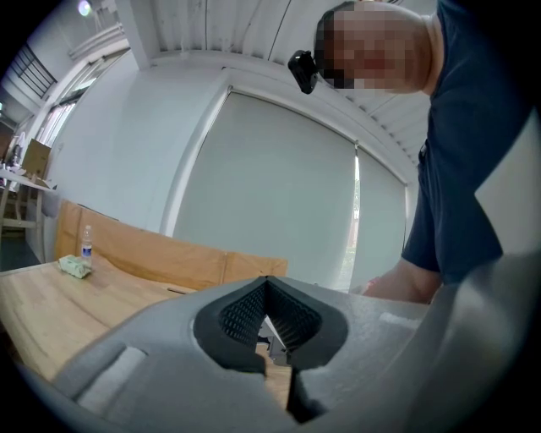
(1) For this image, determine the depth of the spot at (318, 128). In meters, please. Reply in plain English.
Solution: In this image, the depth of the spot at (318, 128) is roughly 1.343 m.
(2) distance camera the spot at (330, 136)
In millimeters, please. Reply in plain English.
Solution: The distance between the lens and the spot at (330, 136) is 1384 mm.
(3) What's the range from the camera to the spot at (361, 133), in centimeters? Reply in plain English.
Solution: Measured from the camera, the spot at (361, 133) is 139.3 cm away.
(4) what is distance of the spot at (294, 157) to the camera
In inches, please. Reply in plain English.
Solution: From the lens, the spot at (294, 157) is about 46.8 in away.
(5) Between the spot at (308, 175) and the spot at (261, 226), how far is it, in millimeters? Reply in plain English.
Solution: Taking depth into account, the spot at (261, 226) and the spot at (308, 175) are 694 mm apart.
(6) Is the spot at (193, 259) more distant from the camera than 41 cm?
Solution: Yes.
